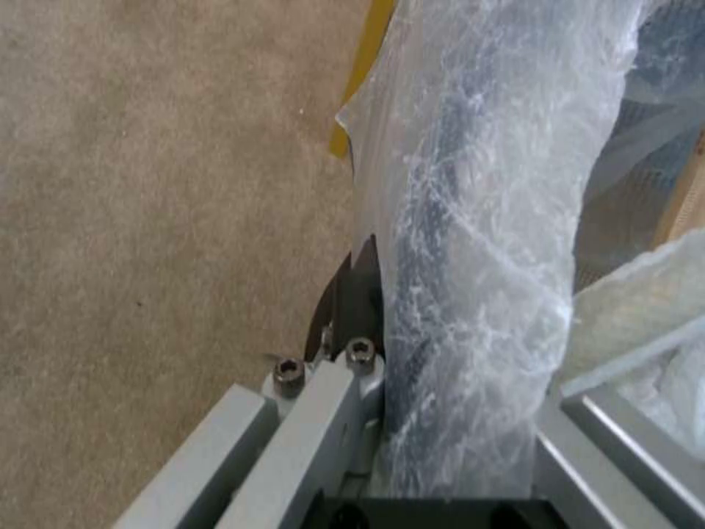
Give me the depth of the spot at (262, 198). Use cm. 46.4
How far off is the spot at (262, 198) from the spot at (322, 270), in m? 0.107
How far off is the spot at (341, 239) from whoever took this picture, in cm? 47.9
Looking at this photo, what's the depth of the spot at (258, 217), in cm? 45.1
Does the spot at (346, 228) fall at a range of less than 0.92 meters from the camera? Yes
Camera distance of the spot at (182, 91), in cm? 49.0
